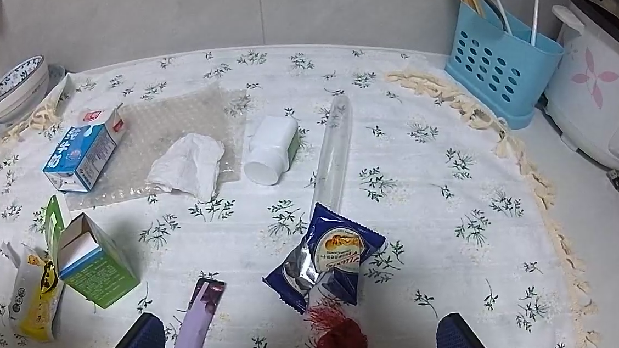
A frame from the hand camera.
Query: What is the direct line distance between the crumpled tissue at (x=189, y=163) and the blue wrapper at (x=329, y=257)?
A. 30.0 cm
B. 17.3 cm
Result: B
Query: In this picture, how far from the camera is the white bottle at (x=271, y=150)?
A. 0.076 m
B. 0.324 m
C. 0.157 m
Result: B
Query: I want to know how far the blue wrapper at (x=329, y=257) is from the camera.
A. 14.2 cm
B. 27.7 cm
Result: B
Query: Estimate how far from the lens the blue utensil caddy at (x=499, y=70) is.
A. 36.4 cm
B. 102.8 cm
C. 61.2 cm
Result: A
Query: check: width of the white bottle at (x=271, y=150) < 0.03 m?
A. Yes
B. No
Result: B
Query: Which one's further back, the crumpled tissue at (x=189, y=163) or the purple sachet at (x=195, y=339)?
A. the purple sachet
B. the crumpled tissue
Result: B
